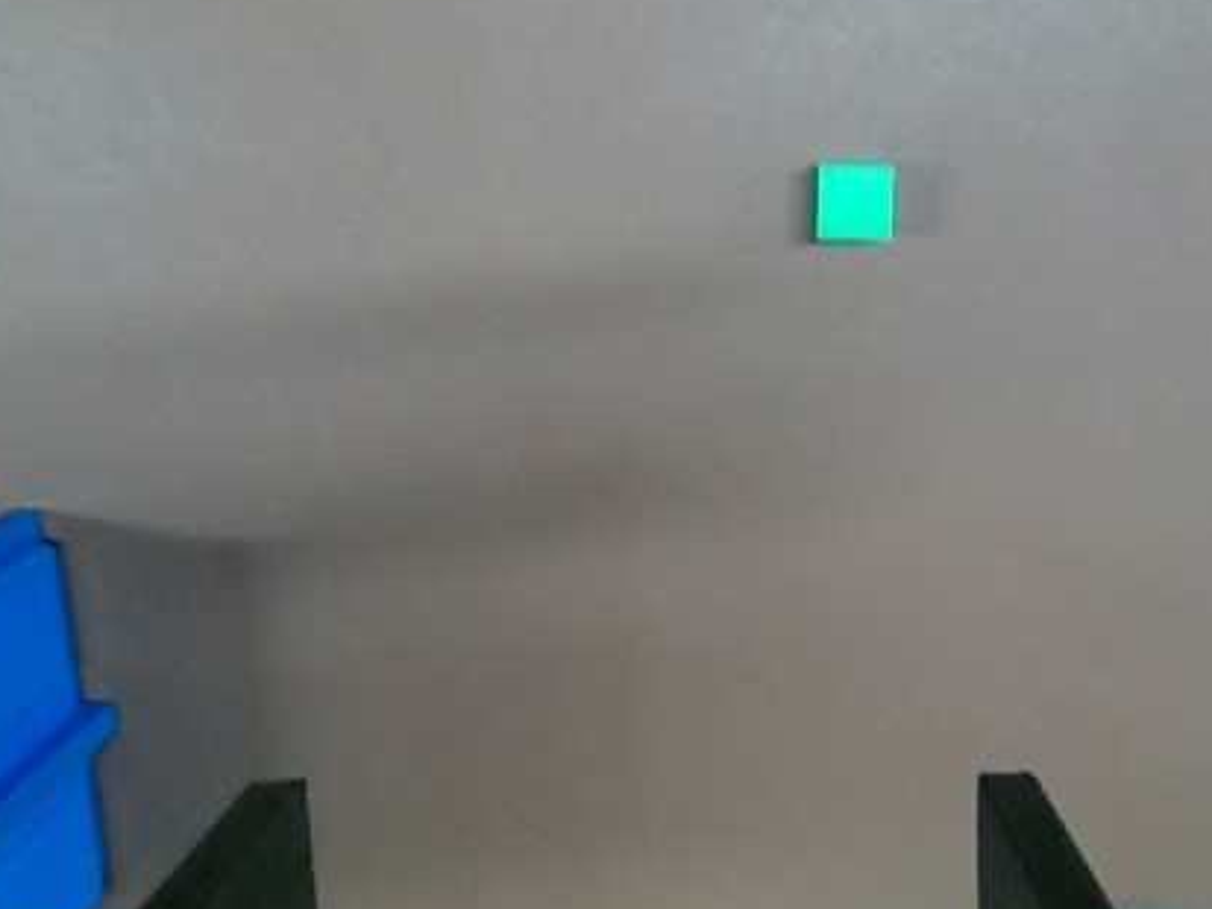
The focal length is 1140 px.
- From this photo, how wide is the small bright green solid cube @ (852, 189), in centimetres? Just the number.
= 3.5
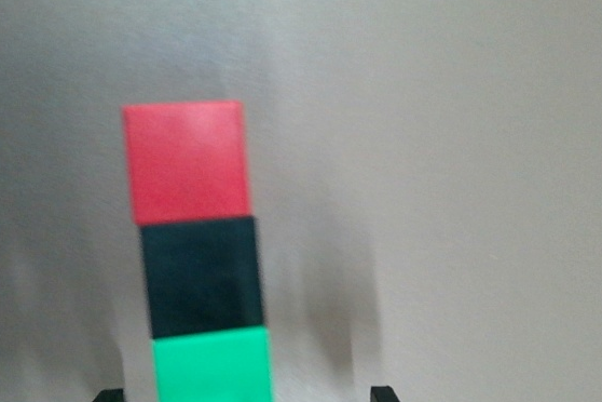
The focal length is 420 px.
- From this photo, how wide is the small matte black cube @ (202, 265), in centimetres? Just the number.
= 3.3
